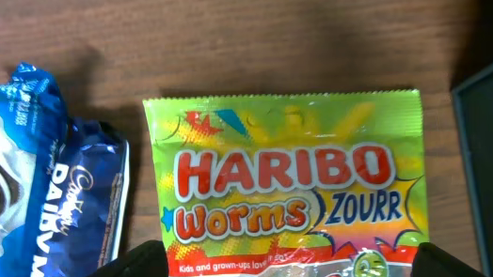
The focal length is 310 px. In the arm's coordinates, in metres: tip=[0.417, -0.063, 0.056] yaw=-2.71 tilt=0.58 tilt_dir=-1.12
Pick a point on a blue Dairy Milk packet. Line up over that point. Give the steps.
Blue Dairy Milk packet: at (53, 188)
Where the gripper would land: (286, 236)
Offset right in the image ≈ -0.108 m
Offset up in the image ≈ 0.021 m
Image right, in the arm's axes = (cos(yaw), sin(yaw)) = (cos(-2.71), sin(-2.71)) = (-0.908, -0.418)
Image up, in the arm's axes = (-sin(yaw), cos(yaw)) = (0.418, -0.908)
Move = offset right * image right + offset up * image up = -0.108 * (-0.908, -0.418) + 0.021 * (0.418, -0.908) = (0.107, 0.026) m
New position = tip + move = (0.417, -0.063) + (0.107, 0.026) = (0.524, -0.037) m
Length of the move = sqrt(0.107^2 + 0.026^2) = 0.110 m
Lined up before the move (within 0.02 m)? 0.110 >= 0.02, so no
